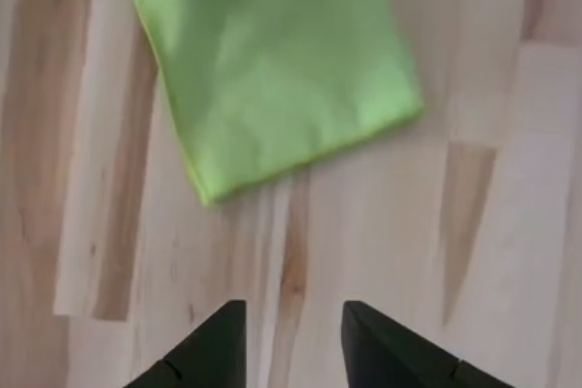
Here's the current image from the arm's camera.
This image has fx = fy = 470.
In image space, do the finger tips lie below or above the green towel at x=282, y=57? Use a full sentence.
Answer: In the shot, the finger tips are below the green towel at x=282, y=57.
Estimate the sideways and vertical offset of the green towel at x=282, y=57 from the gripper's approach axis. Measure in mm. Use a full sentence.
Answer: To line the gripper up with the green towel at x=282, y=57 in its own frame, it should move 3 millimetres to the right and 64 millimetres up.
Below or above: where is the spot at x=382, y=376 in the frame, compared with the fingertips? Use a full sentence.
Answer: The spot at x=382, y=376 appears below the fingertips in the frame.
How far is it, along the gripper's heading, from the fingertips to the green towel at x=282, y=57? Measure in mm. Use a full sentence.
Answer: The remaining forward travel before the fingers are even with the green towel at x=282, y=57 is 210 millimetres.
